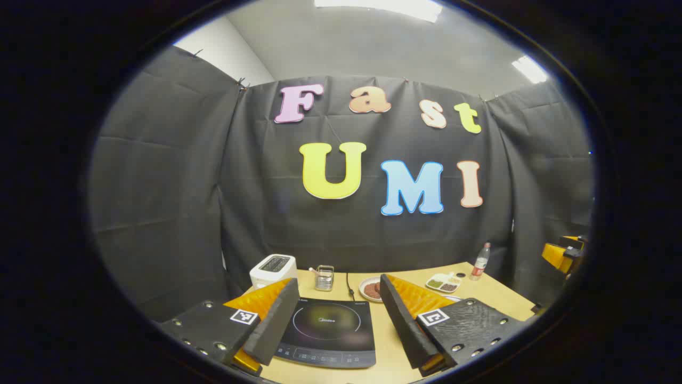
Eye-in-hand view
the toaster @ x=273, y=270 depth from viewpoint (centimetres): 57
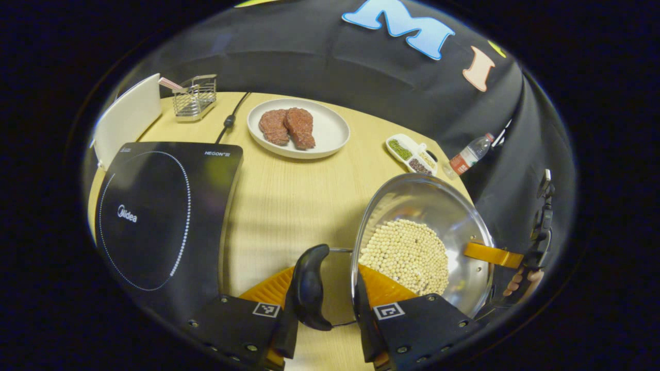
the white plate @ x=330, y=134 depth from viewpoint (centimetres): 35
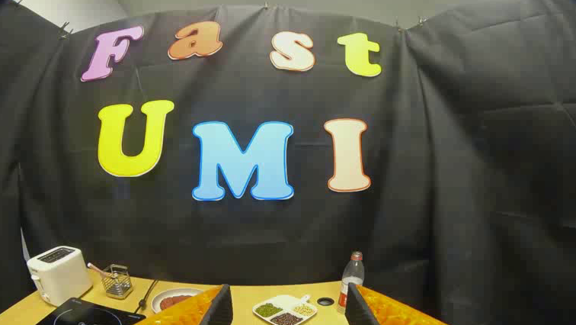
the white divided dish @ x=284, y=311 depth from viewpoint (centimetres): 58
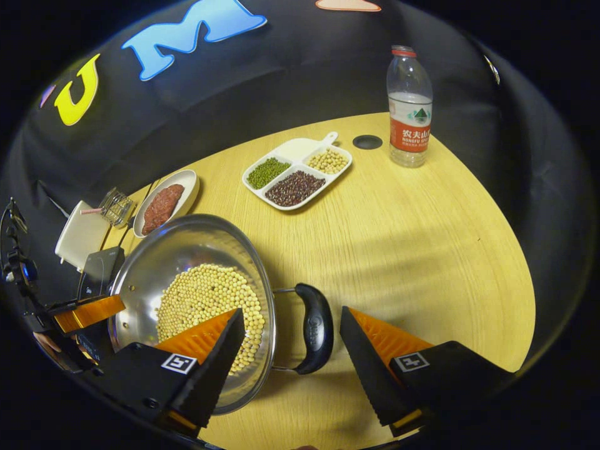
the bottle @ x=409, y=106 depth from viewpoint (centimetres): 18
